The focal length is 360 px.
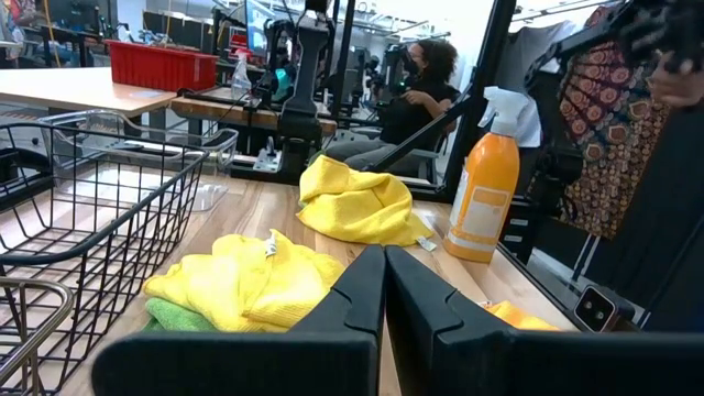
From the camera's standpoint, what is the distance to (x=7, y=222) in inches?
17.57

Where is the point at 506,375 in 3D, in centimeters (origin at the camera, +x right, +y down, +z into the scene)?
(1.7, 1.9, 3.9)

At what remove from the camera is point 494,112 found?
532 mm

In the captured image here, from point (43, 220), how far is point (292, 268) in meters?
0.381

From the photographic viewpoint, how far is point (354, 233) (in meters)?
0.544

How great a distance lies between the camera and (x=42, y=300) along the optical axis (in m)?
0.329

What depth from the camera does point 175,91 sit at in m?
1.864

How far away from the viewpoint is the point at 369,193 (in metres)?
0.572

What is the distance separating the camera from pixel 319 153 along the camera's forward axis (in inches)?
30.83

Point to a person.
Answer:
[424,81]

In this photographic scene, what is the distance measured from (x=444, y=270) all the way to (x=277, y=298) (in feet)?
0.991

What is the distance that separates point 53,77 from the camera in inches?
65.55

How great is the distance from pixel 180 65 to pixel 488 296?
6.397 feet

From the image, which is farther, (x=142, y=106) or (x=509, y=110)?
(x=142, y=106)

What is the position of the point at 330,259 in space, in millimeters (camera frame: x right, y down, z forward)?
(-25, 61, 374)

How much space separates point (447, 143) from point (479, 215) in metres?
0.351

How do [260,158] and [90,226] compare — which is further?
[260,158]

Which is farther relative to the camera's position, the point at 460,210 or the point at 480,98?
the point at 480,98
